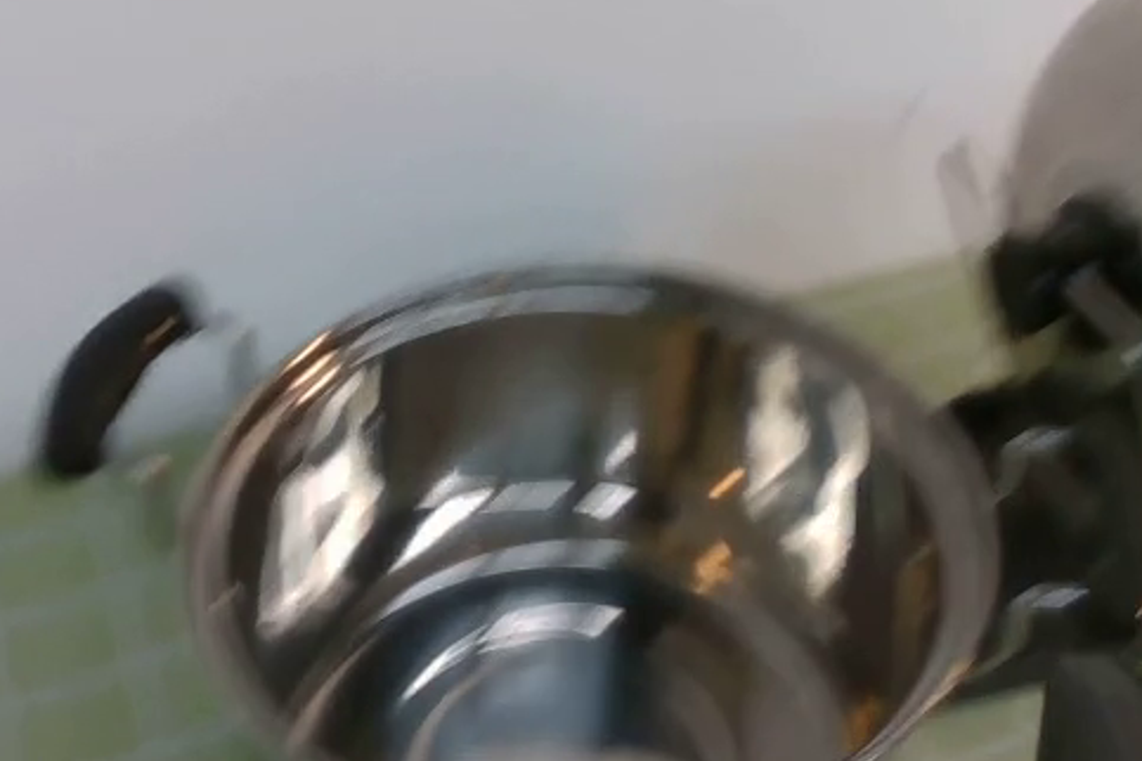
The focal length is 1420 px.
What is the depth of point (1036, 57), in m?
0.647
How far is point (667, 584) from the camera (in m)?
0.553
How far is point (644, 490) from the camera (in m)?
0.551
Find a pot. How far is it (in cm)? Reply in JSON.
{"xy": [587, 568], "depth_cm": 55.8}
